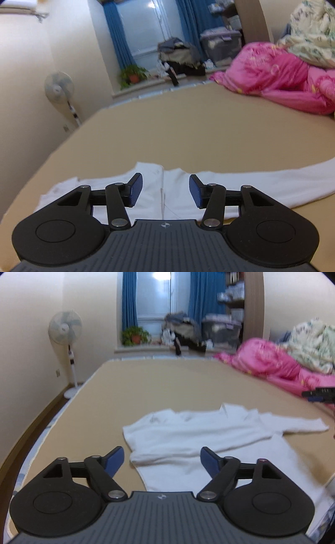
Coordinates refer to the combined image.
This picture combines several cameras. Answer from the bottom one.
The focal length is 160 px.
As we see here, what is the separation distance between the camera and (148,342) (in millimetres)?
2238

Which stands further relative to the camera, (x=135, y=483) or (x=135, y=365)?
(x=135, y=365)

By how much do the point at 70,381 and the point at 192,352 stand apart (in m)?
1.747

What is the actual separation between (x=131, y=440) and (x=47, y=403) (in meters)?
1.684

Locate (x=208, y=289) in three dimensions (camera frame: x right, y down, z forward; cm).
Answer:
(79.2, -218.7, 208.2)

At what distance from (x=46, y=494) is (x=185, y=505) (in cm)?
6.3

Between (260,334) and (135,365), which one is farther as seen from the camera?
(260,334)

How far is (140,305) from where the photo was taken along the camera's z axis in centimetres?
220.4

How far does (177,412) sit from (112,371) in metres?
0.697

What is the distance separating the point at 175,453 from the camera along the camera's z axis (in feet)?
1.196

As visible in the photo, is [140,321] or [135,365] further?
[140,321]

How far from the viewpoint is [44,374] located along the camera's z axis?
4.453ft

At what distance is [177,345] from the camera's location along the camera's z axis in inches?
76.90

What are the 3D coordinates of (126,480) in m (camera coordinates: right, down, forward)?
(-0.079, 0.145, 0.302)

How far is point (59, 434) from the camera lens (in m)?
0.418

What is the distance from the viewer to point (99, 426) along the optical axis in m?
0.474

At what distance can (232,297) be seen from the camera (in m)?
1.926
